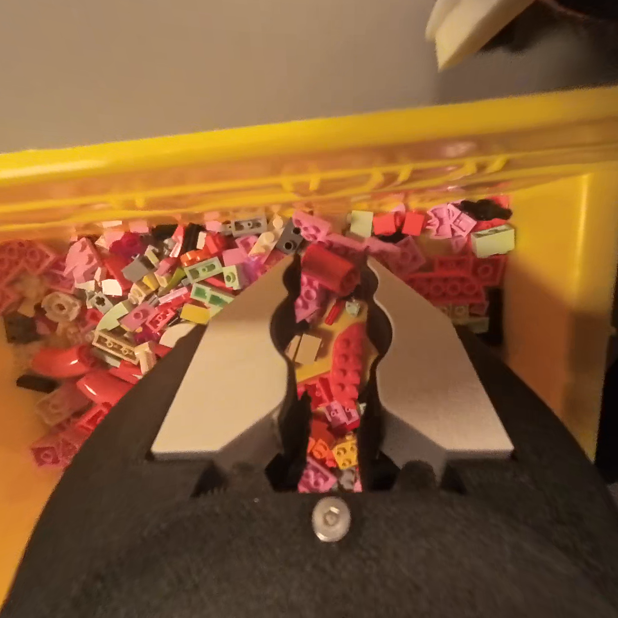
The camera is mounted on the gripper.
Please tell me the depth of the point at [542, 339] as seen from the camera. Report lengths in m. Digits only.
0.129
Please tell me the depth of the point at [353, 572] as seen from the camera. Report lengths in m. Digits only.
0.046
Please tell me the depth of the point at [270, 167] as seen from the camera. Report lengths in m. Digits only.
0.069
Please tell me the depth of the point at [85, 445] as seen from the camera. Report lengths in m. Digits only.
0.069
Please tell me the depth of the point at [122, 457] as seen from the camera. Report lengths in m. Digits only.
0.067
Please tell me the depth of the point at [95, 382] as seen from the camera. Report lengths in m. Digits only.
0.184
